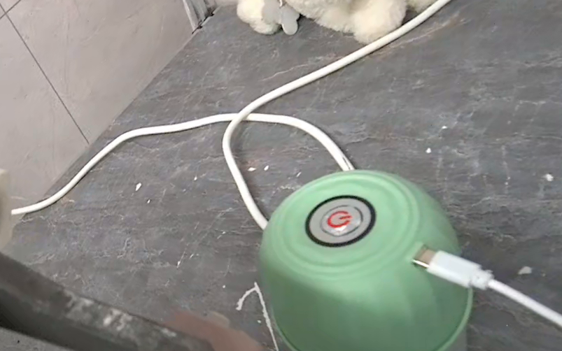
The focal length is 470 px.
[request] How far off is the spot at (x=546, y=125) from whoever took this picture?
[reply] 15.7 inches
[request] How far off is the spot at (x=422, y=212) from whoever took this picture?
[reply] 9.0 inches
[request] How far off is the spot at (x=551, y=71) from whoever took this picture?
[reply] 17.0 inches
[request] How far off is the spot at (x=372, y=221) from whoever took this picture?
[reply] 8.9 inches
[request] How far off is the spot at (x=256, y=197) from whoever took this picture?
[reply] 16.9 inches
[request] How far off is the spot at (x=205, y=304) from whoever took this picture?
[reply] 14.2 inches
